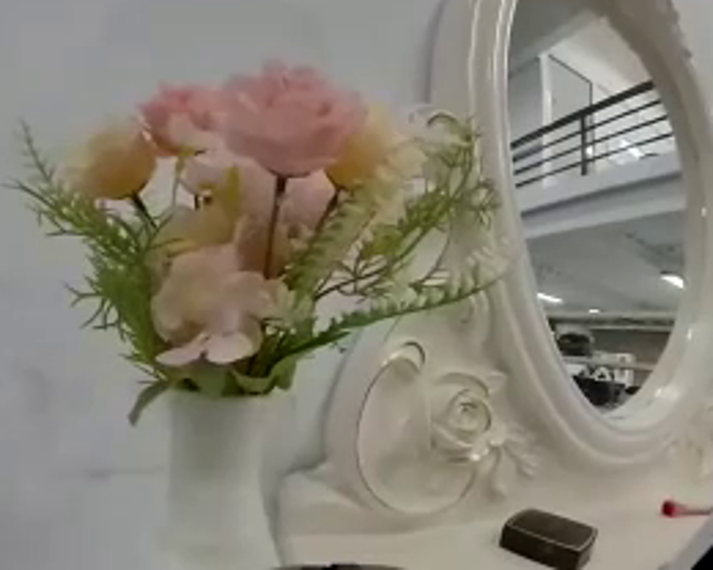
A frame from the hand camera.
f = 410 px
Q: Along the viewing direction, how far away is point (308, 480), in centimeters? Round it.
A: The range from the camera to point (308, 480) is 28 cm.
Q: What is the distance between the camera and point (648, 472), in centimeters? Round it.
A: From the viewpoint of this photo, point (648, 472) is 42 cm away.
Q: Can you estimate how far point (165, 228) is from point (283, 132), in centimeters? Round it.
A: The real-world distance between point (283, 132) and point (165, 228) is approximately 6 cm.
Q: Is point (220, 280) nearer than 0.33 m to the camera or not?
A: Yes
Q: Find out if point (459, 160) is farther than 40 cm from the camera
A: No
